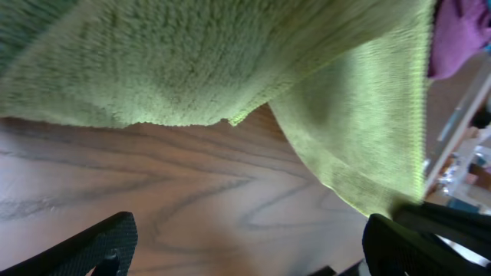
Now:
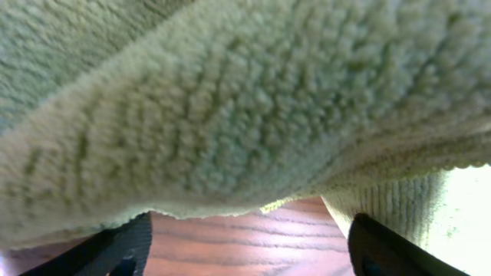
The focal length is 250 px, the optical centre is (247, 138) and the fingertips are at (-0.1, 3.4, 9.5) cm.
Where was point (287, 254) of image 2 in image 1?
[247, 169]
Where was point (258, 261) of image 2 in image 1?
[224, 171]
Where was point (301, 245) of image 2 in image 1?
[259, 164]
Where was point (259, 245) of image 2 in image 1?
[225, 158]
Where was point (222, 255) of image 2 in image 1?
[196, 162]
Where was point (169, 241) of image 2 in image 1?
[156, 143]
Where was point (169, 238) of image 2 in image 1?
[156, 141]
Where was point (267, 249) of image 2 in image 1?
[231, 162]
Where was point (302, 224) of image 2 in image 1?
[260, 145]
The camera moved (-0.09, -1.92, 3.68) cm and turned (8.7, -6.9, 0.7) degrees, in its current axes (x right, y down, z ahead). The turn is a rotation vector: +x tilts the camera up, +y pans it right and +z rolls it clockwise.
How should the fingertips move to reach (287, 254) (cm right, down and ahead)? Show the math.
Match in image 1: (247, 169)
Lens distortion: small
Corrected for the turn = (247, 169) rotated by (-8.7, 6.9, -0.7) degrees = (278, 209)
Shift in y = 209 − 254 = -45 px
Pixels from centre = 209 − 138 = 71 px
Depth = (focal length × move down − pixels from centre × move ahead) / shift = (250 × (-1.92) − 71 × 3.68) / (-45) = (-480 − 261.28) / (-45) = -741.28 / (-45) = 16.5 cm
Right of the camera = (x − centre x) × depth / focal length = (287 − 247) × 16.5 / 250 = 2.6 cm
Down from the camera = (y − centre y) × depth / focal length = (254 − 138) × 16.5 / 250 = 7.7 cm
Offset = (right, down, depth) − fingertips = (2.6, 7.7, 16.5) − (-0.1, 3.4, 9.5) = (2.7, 4.3, 7.0) cm
Would the fingertips close on that exact spot? no
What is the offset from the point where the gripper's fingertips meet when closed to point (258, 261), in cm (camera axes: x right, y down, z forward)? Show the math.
Match in image 1: (224, 171)
Lens distortion: small
Corrected for the turn = (224, 171) rotated by (-8.7, 6.9, -0.7) degrees = (255, 211)
Shift in y = 211 − 261 = -50 px
Pixels from centre = 211 − 138 = 73 px
Depth = (focal length × move down − pixels from centre × move ahead) / shift = (250 × (-1.92) − 73 × 3.68) / (-50) = (-480 − 268.64) / (-50) = -748.64 / (-50) = 15.0 cm
Right of the camera = (x − centre x) × depth / focal length = (258 − 247) × 15.0 / 250 = 0.7 cm
Down from the camera = (y − centre y) × depth / focal length = (261 − 138) × 15.0 / 250 = 7.4 cm
Offset = (right, down, depth) − fingertips = (0.7, 7.4, 15.0) − (-0.1, 3.4, 9.5) = (0.8, 4.0, 5.5) cm
Would the fingertips close on that exact spot? no
